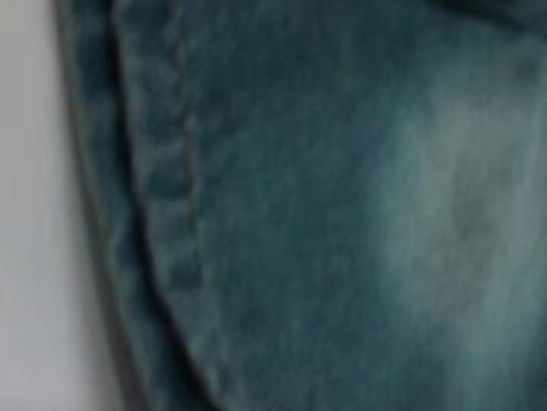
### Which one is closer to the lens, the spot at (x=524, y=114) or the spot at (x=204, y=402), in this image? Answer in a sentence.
Of the spot at (x=524, y=114) and the spot at (x=204, y=402), the lower depth value goes to the spot at (x=204, y=402).

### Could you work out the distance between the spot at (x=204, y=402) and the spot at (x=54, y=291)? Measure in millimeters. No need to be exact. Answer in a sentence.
Measured point to point, the spot at (x=204, y=402) and the spot at (x=54, y=291) are 41mm apart.

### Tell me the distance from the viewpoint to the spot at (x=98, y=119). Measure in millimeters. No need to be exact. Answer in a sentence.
Looking through the camera, the spot at (x=98, y=119) is about 164mm away.

